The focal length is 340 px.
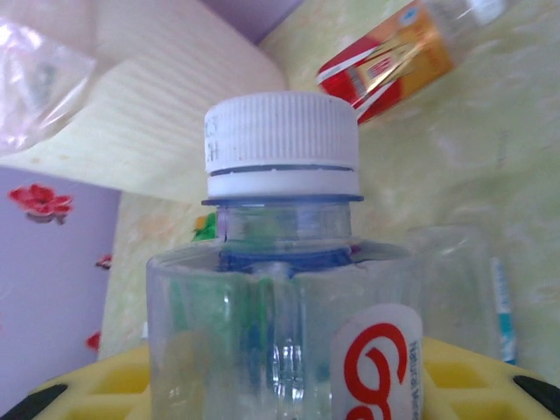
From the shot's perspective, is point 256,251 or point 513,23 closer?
point 256,251

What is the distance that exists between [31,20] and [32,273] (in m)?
0.631

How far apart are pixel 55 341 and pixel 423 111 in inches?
30.78

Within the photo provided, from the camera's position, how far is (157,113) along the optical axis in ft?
0.999

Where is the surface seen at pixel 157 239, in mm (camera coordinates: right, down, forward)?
(-217, 50, 590)

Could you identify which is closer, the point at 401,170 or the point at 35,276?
the point at 401,170

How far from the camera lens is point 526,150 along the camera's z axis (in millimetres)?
216

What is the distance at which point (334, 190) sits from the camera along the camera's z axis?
0.071 m

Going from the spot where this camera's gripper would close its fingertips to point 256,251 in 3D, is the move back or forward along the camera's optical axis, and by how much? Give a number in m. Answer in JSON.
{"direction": "back", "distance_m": 0.024}

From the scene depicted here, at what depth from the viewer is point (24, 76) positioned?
9.28 inches

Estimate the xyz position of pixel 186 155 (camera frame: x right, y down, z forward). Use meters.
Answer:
(-0.096, -0.056, 0.343)

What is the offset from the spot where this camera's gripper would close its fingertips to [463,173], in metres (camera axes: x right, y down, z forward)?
(0.127, -0.063, 0.148)

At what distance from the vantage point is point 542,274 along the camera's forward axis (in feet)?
0.639

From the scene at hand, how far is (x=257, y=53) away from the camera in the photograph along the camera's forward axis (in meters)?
0.409

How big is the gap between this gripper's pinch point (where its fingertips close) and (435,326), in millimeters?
176

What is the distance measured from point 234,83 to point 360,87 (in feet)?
0.510

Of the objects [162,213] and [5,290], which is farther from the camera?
[5,290]

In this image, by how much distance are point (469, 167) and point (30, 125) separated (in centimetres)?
32.6

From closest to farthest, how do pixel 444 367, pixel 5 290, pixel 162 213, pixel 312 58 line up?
1. pixel 444 367
2. pixel 312 58
3. pixel 162 213
4. pixel 5 290

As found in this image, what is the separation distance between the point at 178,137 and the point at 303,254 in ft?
0.954

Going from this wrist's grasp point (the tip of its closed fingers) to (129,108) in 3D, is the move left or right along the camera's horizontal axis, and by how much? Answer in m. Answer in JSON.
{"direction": "left", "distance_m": 0.132}

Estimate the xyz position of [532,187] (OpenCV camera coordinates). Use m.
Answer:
(0.155, -0.014, 0.208)

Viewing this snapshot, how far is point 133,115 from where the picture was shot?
29.3 centimetres

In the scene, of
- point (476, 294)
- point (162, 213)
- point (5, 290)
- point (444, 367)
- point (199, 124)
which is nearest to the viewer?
point (444, 367)

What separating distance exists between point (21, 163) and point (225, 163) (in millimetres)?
295

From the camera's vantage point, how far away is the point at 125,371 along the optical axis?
0.233ft

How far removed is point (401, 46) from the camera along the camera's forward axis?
23.9cm
